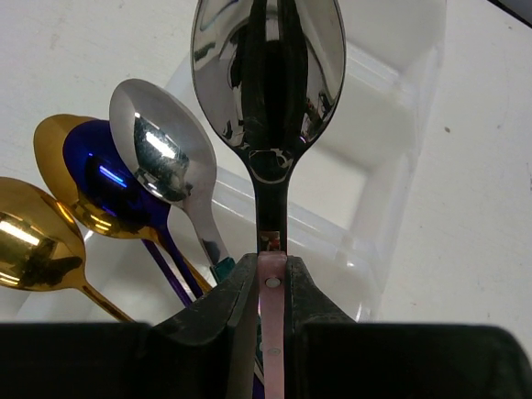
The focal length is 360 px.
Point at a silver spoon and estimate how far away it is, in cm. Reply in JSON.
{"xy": [163, 146], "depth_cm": 15.4}
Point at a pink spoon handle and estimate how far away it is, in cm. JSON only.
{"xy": [271, 261], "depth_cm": 13.2}
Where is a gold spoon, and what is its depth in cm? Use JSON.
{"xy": [41, 242], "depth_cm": 14.3}
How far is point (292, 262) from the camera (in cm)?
13.2
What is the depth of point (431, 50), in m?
0.32
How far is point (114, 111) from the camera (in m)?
0.16
